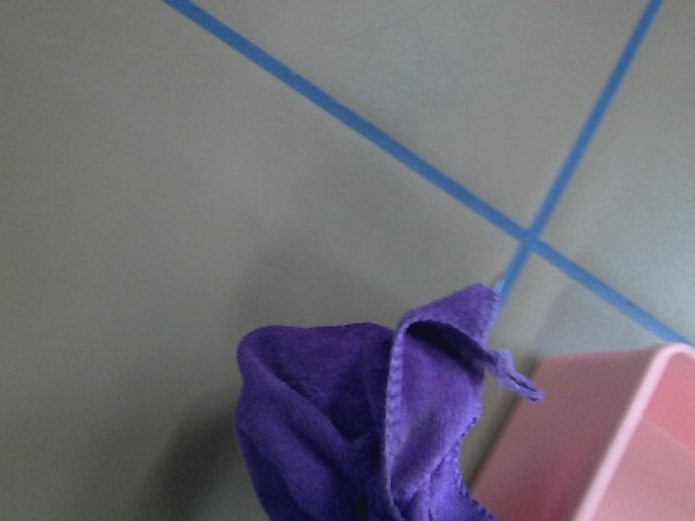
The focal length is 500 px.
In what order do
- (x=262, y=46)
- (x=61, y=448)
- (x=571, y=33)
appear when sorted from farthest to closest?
(x=571, y=33) > (x=262, y=46) > (x=61, y=448)

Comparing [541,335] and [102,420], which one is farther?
[541,335]

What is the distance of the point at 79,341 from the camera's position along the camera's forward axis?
0.27 metres

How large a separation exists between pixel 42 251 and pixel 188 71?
13.2 centimetres

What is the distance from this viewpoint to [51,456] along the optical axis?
0.26 m

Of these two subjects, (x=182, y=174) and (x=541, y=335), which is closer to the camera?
(x=182, y=174)

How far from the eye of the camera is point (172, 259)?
0.28m

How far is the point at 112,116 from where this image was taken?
287 millimetres

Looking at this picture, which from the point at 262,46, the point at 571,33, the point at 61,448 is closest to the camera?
the point at 61,448

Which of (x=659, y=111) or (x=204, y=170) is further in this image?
(x=659, y=111)

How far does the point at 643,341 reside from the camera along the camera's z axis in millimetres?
347

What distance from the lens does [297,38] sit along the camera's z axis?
1.039 ft

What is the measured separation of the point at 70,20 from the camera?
0.29 m

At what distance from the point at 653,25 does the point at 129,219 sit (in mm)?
400

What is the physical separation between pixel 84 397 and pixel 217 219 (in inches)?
4.70

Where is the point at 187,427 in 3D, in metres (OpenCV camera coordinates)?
(-0.089, 0.093, 0.277)

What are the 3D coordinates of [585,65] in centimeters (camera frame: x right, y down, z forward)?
(17.1, -14.0, 36.2)

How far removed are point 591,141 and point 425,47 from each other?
136 millimetres

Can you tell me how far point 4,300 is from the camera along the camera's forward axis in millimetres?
264

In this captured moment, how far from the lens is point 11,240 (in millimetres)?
268

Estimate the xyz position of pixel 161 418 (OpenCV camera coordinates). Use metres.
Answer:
(-0.103, 0.087, 0.275)

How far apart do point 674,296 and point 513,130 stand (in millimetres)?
166

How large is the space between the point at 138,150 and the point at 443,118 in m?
0.19
